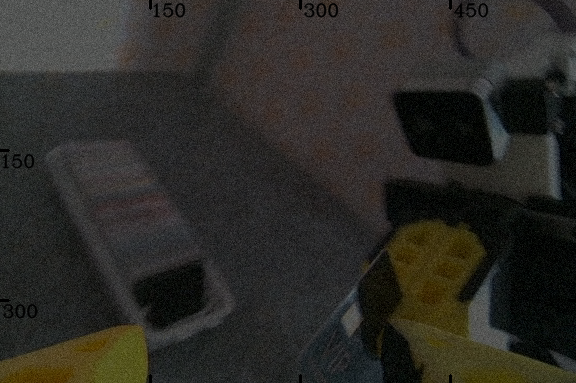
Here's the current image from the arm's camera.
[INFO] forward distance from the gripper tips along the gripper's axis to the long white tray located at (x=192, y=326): 21 cm
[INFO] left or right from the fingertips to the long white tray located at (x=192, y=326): Left
